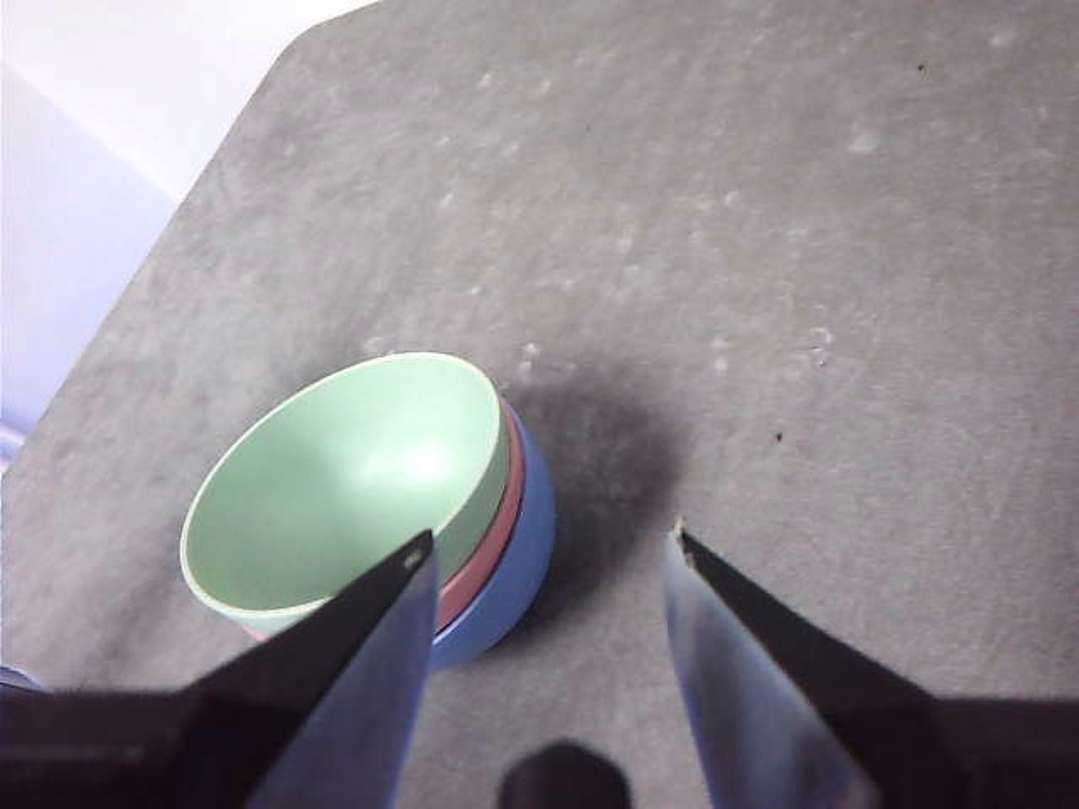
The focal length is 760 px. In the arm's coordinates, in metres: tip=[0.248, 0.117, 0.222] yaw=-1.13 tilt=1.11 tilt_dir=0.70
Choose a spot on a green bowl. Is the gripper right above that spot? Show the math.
Green bowl: pixel (346, 481)
Spot straight below the gripper: (811, 798)
Gap right in the picture ≈ -0.194 m
Gap up in the picture ≈ 0.153 m
Picture right, in the arm's axes = (cos(yaw), sin(yaw)) = (cos(-1.13), sin(-1.13)) = (0.427, -0.904)
Picture up, in the arm's axes = (-sin(yaw), cos(yaw)) = (0.904, 0.427)
Move = gap right * picture right + gap up * picture up = -0.194 * (0.427, -0.904) + 0.153 * (0.904, 0.427) = (0.055, 0.241) m
Target = tip + move = (0.248, 0.117) + (0.055, 0.241) = (0.303, 0.358) m
Distance to move = sqrt(0.055^2 + 0.241^2) = 0.247 m
Lined up (within 0.02 m)? 0.247 >= 0.02, so no
